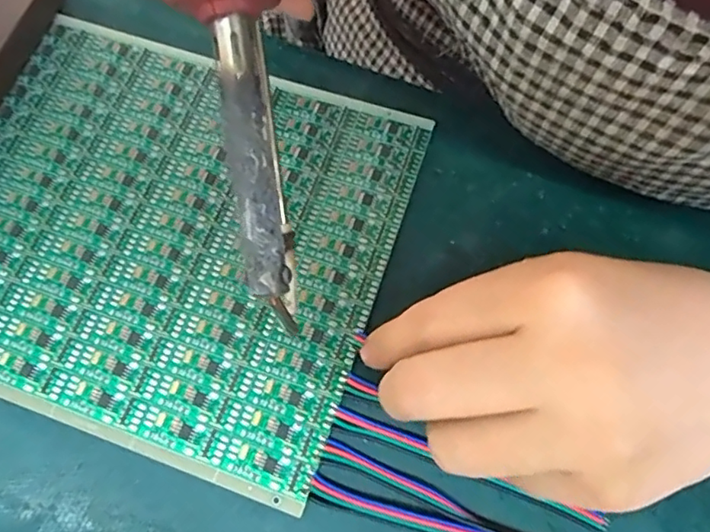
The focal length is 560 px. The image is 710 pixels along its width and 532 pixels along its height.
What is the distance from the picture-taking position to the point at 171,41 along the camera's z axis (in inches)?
10.01

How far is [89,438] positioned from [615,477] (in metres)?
0.169

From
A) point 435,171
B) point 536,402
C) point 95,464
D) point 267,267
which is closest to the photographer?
point 536,402

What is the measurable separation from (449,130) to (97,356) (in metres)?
0.171

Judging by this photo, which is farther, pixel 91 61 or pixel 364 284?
pixel 91 61

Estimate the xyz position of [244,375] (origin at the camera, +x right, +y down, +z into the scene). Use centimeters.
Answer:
(-4.1, 4.0, 20.5)

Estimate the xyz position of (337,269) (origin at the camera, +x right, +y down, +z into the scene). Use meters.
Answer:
(-0.007, 0.001, 0.220)

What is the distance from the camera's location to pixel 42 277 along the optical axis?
0.215 metres

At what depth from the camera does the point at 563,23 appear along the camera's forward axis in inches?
5.91

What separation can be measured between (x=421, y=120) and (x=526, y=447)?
0.147 metres

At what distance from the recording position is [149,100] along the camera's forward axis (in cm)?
24.4

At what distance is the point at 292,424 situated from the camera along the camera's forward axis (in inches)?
7.86

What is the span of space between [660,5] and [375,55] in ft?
0.625

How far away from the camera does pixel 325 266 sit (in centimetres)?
22.0

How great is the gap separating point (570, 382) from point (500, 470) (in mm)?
34

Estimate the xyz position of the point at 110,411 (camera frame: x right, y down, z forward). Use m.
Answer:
(-0.089, 0.053, 0.199)

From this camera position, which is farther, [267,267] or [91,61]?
[91,61]

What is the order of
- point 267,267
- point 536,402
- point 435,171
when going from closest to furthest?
point 536,402 → point 267,267 → point 435,171

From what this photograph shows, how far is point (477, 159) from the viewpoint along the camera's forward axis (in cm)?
24.3

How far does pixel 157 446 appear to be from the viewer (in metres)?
0.196

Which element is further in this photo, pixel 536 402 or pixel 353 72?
pixel 353 72

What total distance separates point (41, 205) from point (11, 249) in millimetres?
22

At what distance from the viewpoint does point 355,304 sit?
21.5 cm
